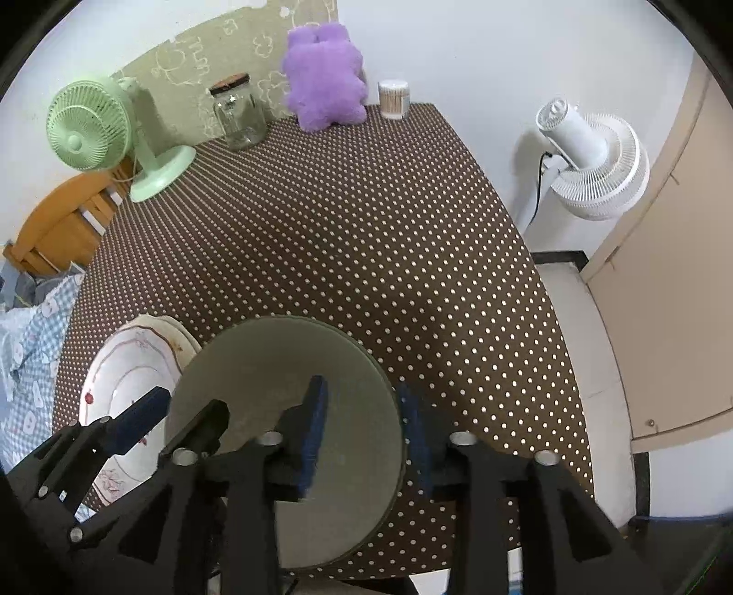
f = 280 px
[INFO] depth offset the surface at x=132, y=362 relative to the surface at x=314, y=412: 12 cm
[INFO] depth offset the surface at x=568, y=450 relative to the surface at x=320, y=413: 9 cm
[INFO] depth offset the surface at x=159, y=229 relative to the surface at x=419, y=268: 7 cm
[INFO] the surface at x=171, y=328 depth from viewpoint: 21 cm
[INFO] the surface at x=320, y=413 distance from the surface at x=171, y=328: 20 cm
[INFO] the surface at x=132, y=362 / the surface at x=159, y=229 distance: 24 cm
